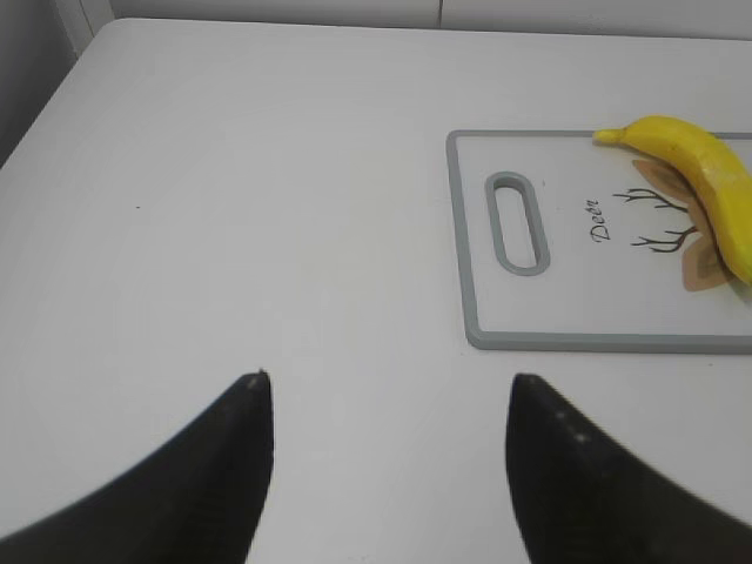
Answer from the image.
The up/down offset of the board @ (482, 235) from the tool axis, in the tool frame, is 0.063 m down.
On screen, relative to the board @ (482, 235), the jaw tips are lower.
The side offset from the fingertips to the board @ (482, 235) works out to 0.076 m right.
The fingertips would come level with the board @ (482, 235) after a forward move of 0.329 m.
